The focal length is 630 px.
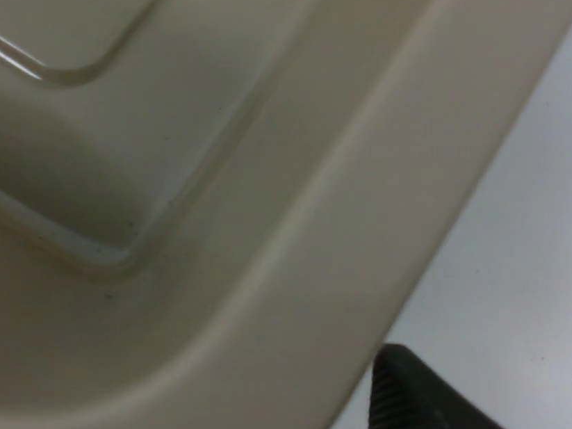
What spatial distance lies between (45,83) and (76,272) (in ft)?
0.156

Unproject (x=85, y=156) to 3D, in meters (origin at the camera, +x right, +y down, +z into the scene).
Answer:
(-0.049, -0.014, 0.153)

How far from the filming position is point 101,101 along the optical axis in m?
0.155

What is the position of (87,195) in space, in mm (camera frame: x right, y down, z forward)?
(-49, -5, 152)

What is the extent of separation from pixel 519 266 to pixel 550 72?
56mm

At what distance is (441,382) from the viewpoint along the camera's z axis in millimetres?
101

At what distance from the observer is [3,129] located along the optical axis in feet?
0.496

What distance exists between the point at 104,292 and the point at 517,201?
0.108 meters

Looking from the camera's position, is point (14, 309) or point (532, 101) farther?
point (532, 101)

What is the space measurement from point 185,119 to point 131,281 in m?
0.043

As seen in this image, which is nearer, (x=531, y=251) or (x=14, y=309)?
(x=14, y=309)

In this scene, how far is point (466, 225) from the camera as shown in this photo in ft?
0.543

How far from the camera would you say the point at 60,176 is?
0.152 m

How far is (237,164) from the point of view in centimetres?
15.4

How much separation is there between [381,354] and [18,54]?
113 millimetres

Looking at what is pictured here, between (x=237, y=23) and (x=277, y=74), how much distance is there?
0.67 inches

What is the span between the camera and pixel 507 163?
0.562ft

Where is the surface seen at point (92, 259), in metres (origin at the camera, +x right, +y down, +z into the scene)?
(-0.047, 0.011, 0.150)

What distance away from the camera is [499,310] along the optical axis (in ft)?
0.531

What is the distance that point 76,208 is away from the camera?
15.1cm
